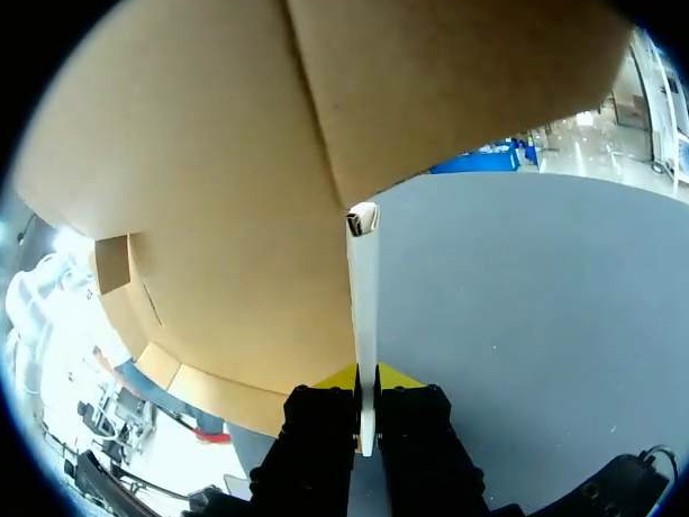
Tell me how far into the scene the surface at <472, 293> sits, measured from the camera.
(A) 41.5 centimeters
(B) 24.2 centimeters
B
What depth does the camera see the surface at <192, 291> at?
(A) 12.5 centimeters
(B) 21.9 centimeters
(C) 7.2 centimeters
(D) 38.3 centimeters
A
Please report the distance between the lens and the surface at <211, 266>.
(A) 11.1 centimeters
(B) 5.3 centimeters
A
